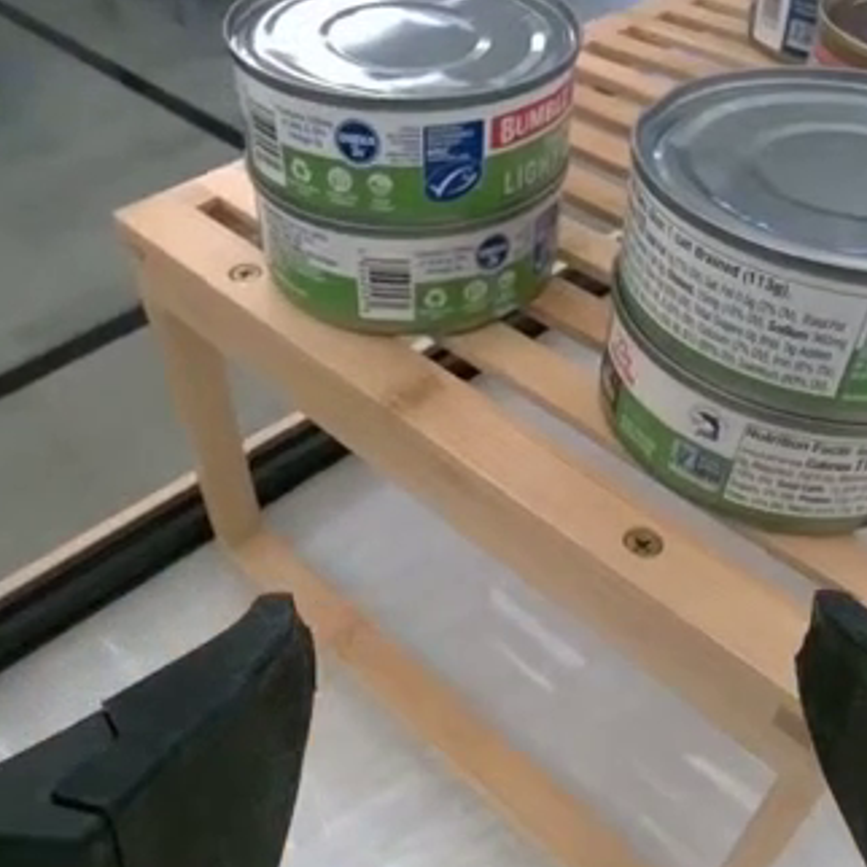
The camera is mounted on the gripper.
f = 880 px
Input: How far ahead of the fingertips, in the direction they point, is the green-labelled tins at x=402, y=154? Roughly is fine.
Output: 108 mm
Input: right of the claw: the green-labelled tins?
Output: no
